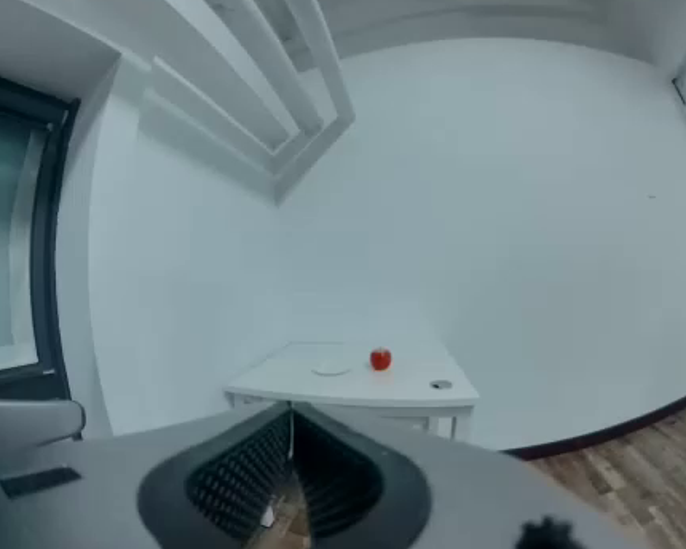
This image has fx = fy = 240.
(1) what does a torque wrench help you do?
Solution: it lets you tighten a bolt or nut to a set amount of torque.
(2) What's the depth of the apple @ [380, 359] in this frame, in mm?
Solution: 873 mm
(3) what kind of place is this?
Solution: it's a plain indoor room with white walls and a wood-look floor.
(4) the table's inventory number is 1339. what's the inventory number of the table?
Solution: the table's inventory number is 1339.
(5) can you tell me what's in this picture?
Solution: a wrist or gripper camera view of a white table in the corner of a room, with a red apple and a white plate on it.
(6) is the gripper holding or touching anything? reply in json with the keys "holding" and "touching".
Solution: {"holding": null, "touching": null}
